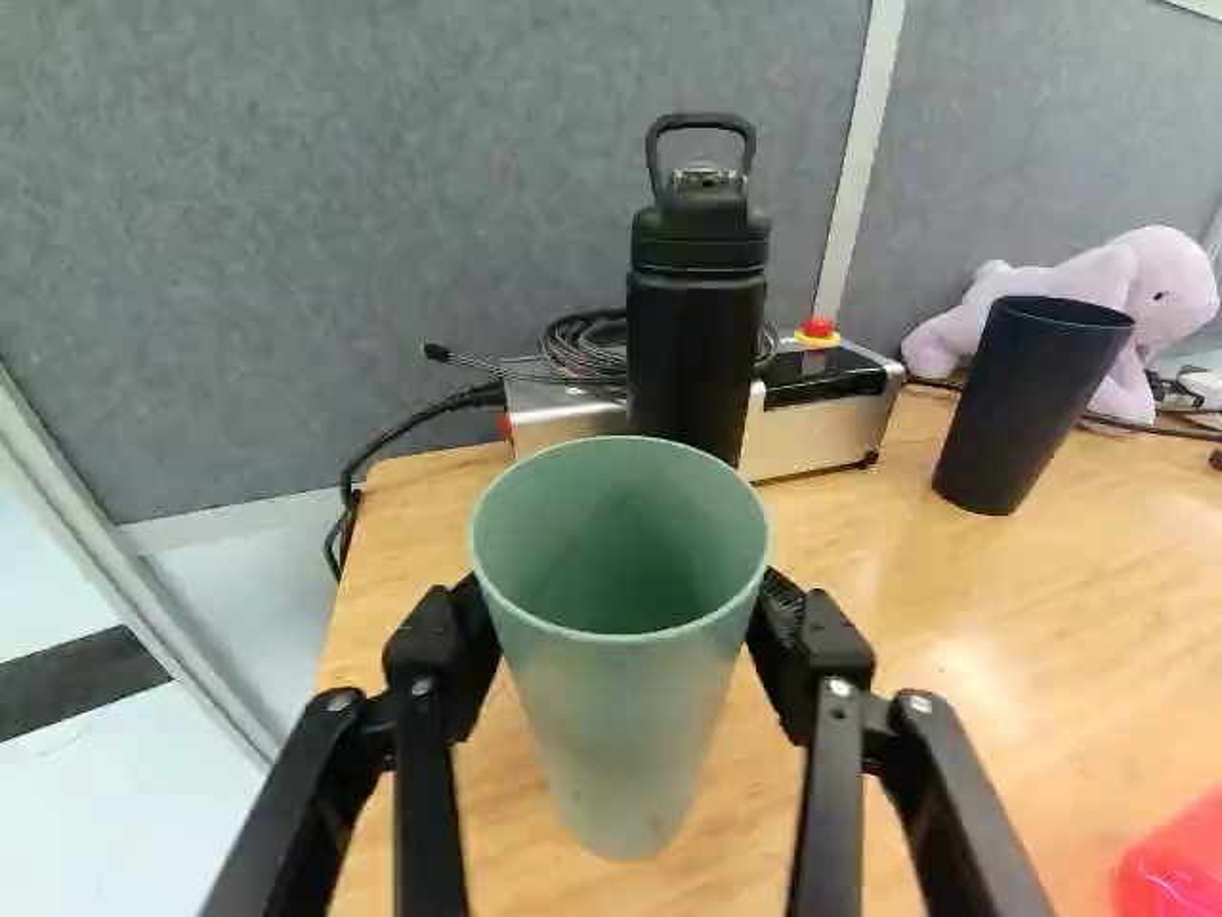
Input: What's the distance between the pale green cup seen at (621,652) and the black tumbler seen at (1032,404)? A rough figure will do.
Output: ~40 centimetres
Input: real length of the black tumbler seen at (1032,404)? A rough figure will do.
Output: ~18 centimetres
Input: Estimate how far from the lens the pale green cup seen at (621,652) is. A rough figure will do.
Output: ~10 centimetres
